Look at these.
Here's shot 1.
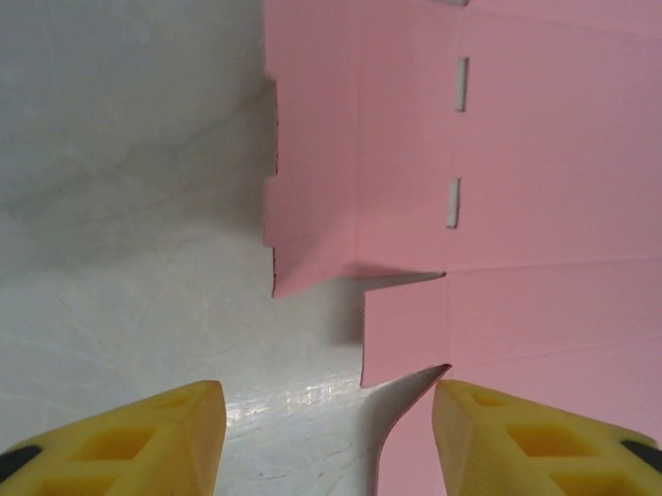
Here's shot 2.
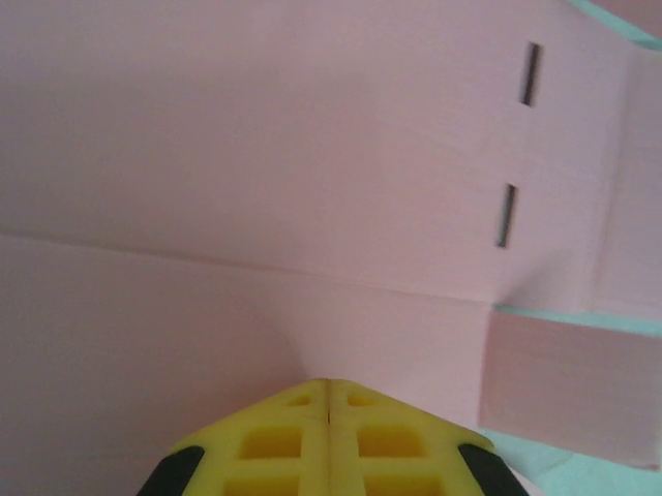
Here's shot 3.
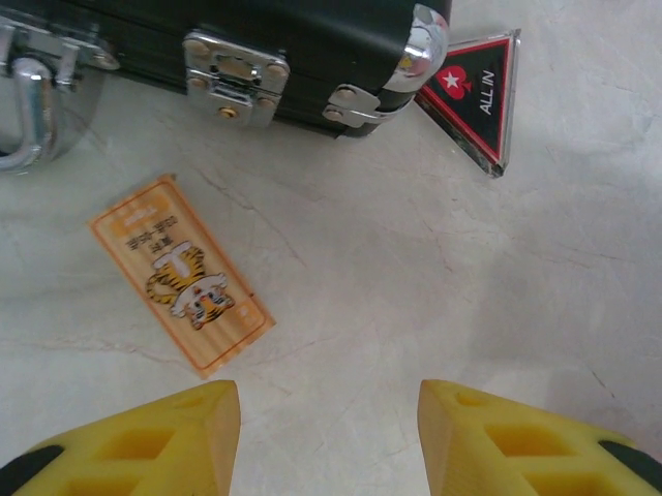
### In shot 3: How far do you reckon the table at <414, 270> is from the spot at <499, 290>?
About 0.04 meters.

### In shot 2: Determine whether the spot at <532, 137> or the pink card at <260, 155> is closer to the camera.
The pink card at <260, 155>.

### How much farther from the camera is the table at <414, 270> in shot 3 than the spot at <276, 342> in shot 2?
0.07 meters.

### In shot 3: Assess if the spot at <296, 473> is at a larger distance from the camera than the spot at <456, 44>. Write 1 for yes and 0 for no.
0

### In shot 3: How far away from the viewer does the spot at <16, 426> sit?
About 0.12 meters.

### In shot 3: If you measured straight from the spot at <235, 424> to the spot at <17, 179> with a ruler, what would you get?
About 0.11 meters.

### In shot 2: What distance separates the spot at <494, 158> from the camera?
About 0.13 meters.

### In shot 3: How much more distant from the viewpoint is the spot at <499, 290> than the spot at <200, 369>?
About 0.05 meters.

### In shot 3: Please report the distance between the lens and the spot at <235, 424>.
About 0.09 meters.

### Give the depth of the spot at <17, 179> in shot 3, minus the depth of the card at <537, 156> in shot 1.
-0.04 meters.

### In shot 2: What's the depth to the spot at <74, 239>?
About 0.08 meters.

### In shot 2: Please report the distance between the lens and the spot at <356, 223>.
About 0.11 meters.

